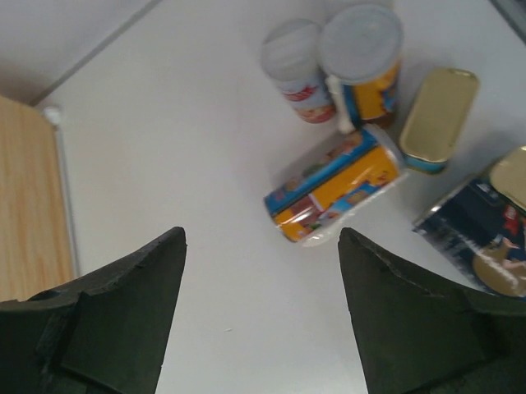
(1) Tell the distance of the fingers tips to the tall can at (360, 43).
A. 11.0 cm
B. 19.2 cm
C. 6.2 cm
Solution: B
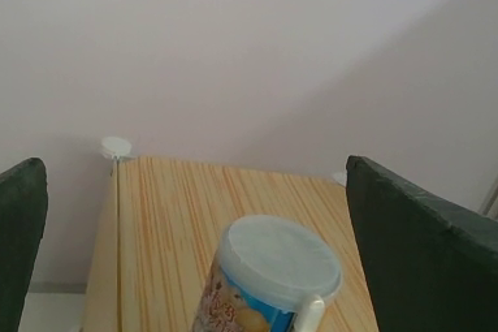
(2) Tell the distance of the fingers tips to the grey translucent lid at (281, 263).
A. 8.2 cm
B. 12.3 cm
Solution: B
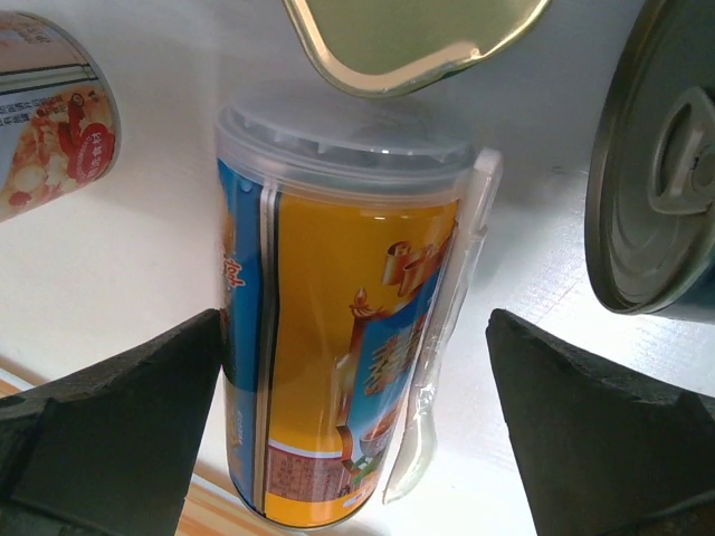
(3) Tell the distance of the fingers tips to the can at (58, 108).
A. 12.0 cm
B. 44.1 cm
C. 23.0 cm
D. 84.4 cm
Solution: A
